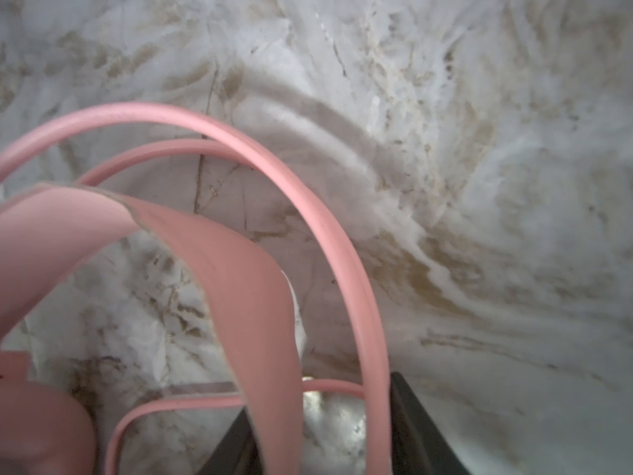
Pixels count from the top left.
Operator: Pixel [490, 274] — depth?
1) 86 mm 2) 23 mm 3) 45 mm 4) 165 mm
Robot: 1
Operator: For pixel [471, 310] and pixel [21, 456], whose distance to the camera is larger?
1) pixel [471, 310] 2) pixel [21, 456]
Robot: 2
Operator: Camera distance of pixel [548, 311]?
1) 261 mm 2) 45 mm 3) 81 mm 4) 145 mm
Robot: 3
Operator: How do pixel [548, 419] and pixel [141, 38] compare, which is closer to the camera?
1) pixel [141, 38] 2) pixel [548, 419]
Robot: 2
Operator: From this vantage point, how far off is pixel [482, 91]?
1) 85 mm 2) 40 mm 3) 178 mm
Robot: 1
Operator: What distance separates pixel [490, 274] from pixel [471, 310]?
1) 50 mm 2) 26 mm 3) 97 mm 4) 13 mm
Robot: 4
